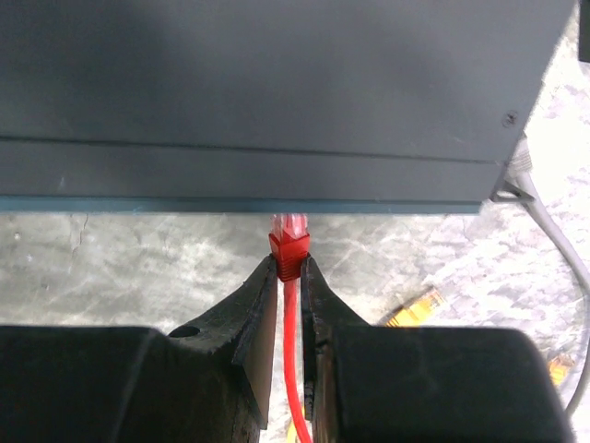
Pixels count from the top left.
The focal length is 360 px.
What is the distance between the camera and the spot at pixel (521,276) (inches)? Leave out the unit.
8.8
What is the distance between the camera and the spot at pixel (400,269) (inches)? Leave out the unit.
7.8
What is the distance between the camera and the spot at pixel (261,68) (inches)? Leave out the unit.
3.5
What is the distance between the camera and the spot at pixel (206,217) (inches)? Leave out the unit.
6.1
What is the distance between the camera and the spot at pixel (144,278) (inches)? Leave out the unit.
6.5
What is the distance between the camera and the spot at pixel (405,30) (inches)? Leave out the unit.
3.6
